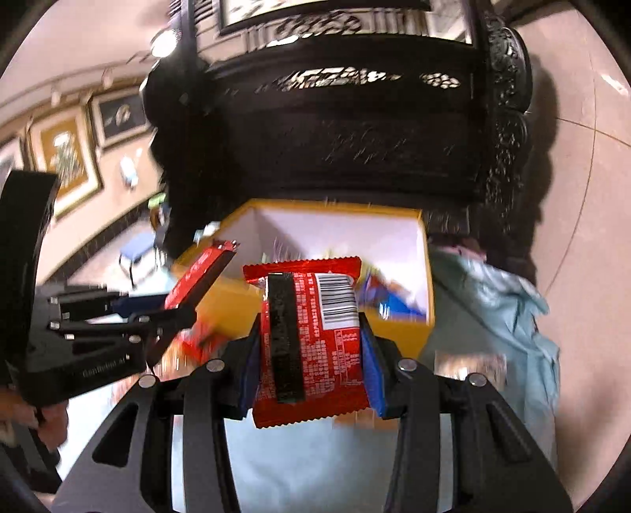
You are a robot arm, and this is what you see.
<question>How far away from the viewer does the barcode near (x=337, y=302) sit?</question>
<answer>About 10.8 cm from the camera.</answer>
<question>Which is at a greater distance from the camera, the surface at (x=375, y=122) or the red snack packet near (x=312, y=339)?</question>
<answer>The surface at (x=375, y=122) is the more distant one.</answer>
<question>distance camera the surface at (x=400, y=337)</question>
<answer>The depth is 21.1 cm.</answer>
